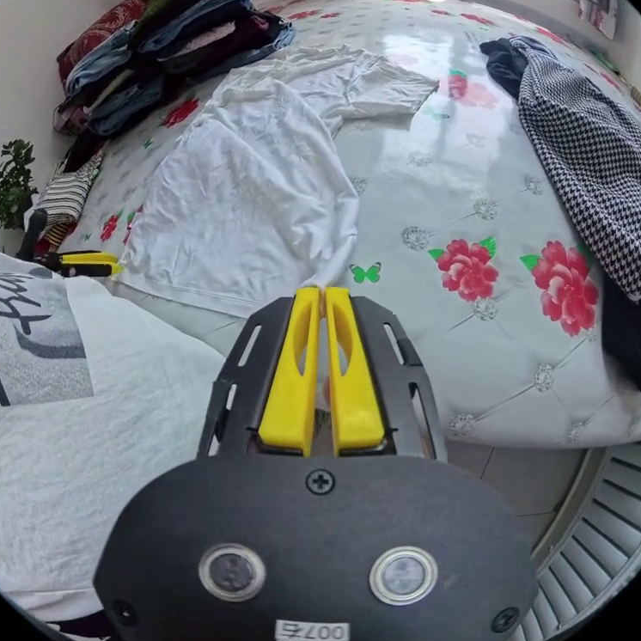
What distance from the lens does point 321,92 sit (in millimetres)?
304

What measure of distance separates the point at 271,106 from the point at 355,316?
44.5cm

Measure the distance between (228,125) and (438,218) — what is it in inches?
15.27

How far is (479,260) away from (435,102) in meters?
0.283

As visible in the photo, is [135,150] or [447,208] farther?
[135,150]

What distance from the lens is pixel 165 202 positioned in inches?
12.59

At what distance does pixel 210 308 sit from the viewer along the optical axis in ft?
0.894

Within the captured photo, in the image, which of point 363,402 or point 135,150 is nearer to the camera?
point 363,402

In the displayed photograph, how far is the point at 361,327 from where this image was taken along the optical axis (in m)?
0.093

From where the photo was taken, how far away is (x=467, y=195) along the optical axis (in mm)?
234

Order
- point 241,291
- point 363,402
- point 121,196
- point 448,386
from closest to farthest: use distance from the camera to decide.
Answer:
point 363,402 → point 448,386 → point 241,291 → point 121,196

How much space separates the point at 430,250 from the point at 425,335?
9.1 centimetres

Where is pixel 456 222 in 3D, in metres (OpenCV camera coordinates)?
(0.156, -0.108, 0.234)

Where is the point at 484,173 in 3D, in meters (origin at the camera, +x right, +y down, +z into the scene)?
(0.215, -0.183, 0.232)

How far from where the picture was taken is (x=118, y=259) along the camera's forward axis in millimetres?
343

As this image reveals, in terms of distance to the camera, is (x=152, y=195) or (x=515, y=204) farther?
(x=152, y=195)

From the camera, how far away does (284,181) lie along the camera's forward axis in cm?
27.4

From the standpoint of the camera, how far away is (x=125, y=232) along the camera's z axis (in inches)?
14.19

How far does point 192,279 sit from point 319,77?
45.0 cm

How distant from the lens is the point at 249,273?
27.0 centimetres

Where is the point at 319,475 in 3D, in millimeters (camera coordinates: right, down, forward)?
(0, 36, 51)

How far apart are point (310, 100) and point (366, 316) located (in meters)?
0.425

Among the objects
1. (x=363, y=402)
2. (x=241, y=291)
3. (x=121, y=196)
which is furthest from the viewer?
(x=121, y=196)
